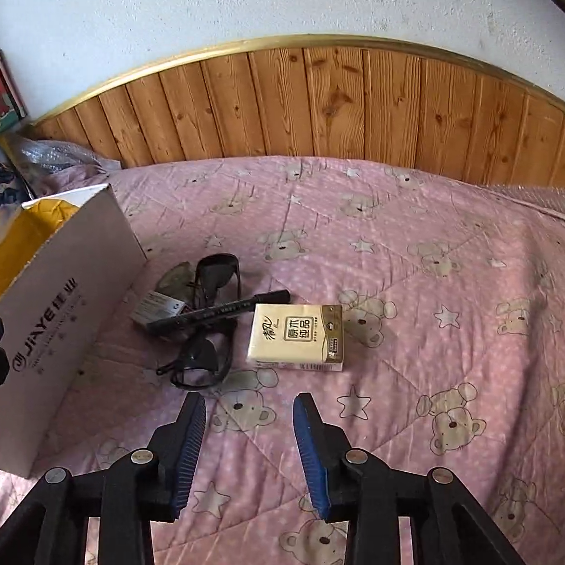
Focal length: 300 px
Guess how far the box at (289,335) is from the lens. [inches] 9.1
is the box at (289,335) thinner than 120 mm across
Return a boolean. true
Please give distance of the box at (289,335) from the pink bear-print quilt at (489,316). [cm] 21.4
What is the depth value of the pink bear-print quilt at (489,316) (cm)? 22.8
